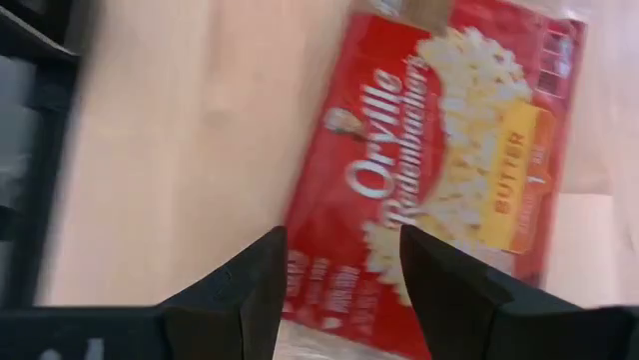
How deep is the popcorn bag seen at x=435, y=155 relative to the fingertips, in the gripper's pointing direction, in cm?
2.7 cm.

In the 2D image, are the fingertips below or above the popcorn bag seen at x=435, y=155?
Below.

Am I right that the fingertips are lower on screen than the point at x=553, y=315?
No.

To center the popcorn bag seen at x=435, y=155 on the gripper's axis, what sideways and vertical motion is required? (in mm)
Right 36 mm and up 21 mm.

